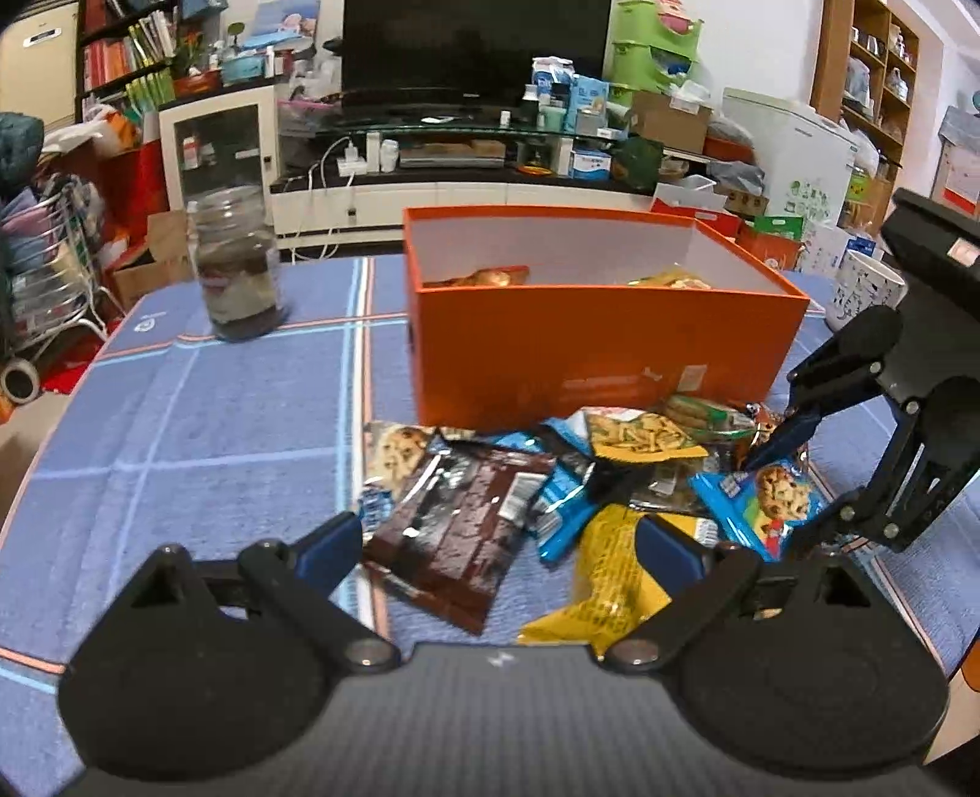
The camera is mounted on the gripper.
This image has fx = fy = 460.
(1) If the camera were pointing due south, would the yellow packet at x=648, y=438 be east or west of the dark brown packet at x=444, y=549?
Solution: west
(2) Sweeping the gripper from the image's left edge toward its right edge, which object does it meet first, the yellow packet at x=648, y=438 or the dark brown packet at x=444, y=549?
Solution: the dark brown packet
